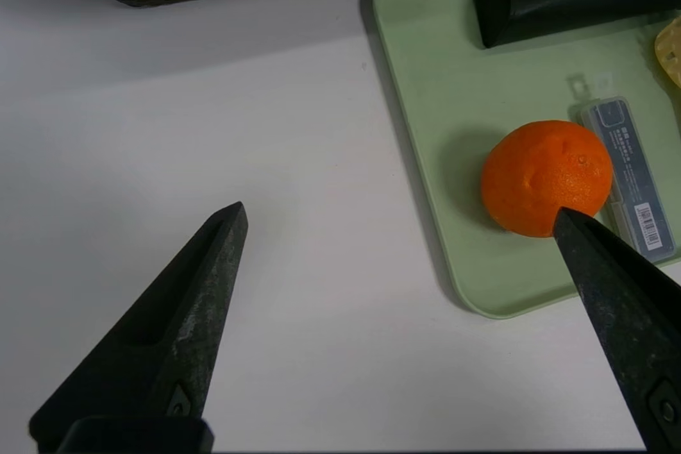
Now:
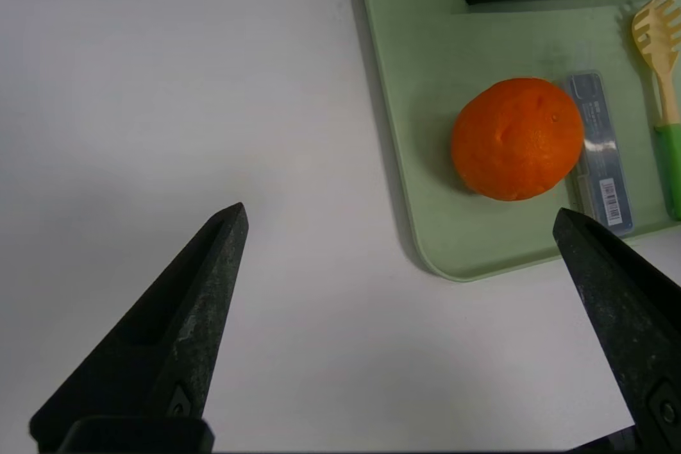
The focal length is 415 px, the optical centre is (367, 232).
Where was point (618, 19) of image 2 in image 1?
[640, 41]
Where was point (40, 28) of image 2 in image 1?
[102, 117]
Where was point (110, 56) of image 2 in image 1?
[162, 135]
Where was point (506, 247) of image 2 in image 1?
[543, 279]
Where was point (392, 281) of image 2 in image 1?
[432, 321]
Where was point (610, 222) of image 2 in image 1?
[650, 246]
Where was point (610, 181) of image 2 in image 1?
[646, 205]
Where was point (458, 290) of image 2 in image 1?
[499, 326]
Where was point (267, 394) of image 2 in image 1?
[322, 438]
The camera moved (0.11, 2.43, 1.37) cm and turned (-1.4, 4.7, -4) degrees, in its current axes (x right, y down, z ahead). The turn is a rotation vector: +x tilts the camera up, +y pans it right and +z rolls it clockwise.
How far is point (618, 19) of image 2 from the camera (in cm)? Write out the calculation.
Same point in image 1: (640, 41)
Lens distortion: small
Corrected for the turn = (640, 41) rotated by (1.4, -4.7, 4) degrees = (608, 56)
Parallax in y = 56 - 19 = 37 px
Pixels from centre = 56 - 232 = -176 px
Depth = (focal length × move down - pixels from centre × move ahead) / parallax = (415 × 2.43 - (-176) × 1.37) / 37 = (1008.45 - (-241.12)) / 37 = 1249.57 / 37 = 33.8 cm
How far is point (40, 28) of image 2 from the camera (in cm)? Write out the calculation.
Same point in image 1: (102, 117)
Lens distortion: small
Corrected for the turn = (102, 117) rotated by (1.4, -4.7, 4) degrees = (59, 78)
Parallax in y = 78 - 28 = 50 px
Pixels from centre = 78 - 232 = -154 px
Depth = (focal length × move down - pixels from centre × move ahead) / parallax = (415 × 2.43 - (-154) × 1.37) / 50 = (1008.45 - (-210.98)) / 50 = 1219.43 / 50 = 24.4 cm
